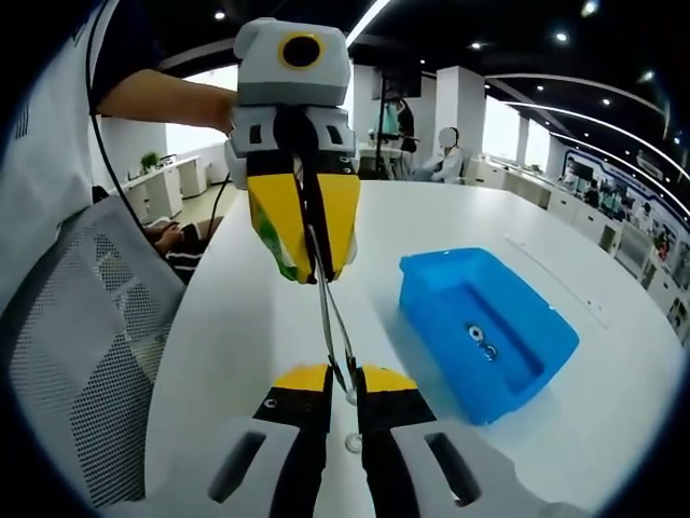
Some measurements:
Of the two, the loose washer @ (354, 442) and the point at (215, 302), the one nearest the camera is the loose washer @ (354, 442).
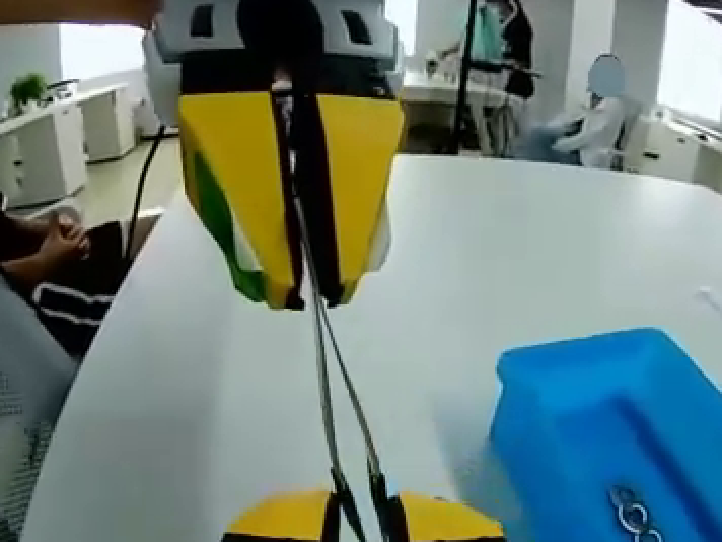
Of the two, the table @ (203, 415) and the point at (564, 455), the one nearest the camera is the point at (564, 455).
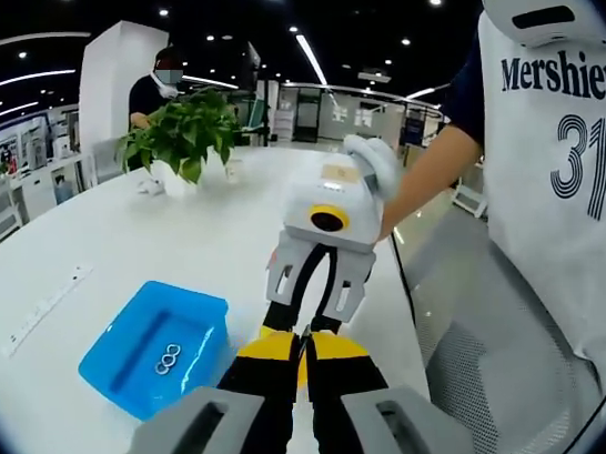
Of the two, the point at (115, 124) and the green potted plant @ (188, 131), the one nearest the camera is the green potted plant @ (188, 131).
